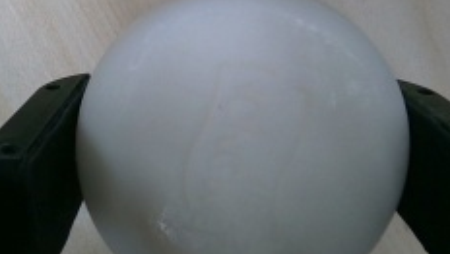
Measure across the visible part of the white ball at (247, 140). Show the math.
Physical size ~ 6.1 cm
Edge pixels: (78, 140), (408, 140)
Size in the image = 408 - 78 = 330 px
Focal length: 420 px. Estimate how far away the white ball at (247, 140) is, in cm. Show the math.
Depth = focal length * physical size / size in the image = 420 * 6.1 / 330 = 7.8 cm
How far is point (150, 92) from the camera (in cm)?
7.2
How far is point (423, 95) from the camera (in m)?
0.084
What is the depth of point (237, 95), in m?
0.070
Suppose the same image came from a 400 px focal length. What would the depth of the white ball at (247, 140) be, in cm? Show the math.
Depth = focal length * physical size / size in the image = 400 * 6.1 / 330 = 7.4 cm
